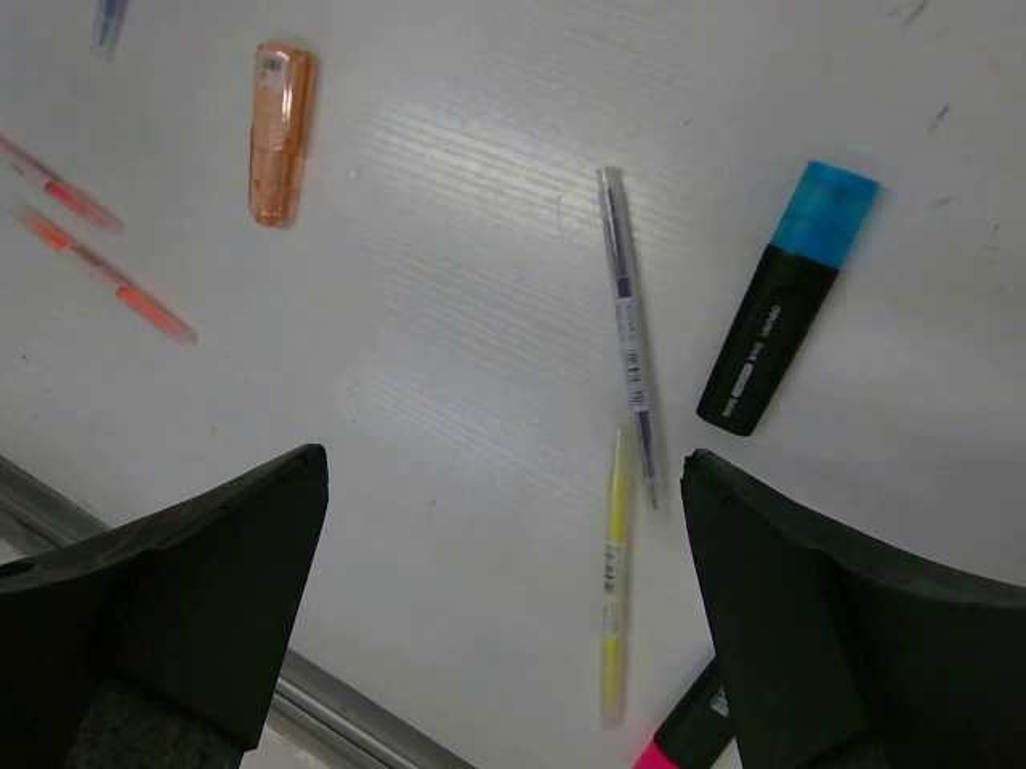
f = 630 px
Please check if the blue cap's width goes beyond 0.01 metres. yes
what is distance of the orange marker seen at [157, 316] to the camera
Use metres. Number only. 0.364
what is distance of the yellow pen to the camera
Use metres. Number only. 0.282
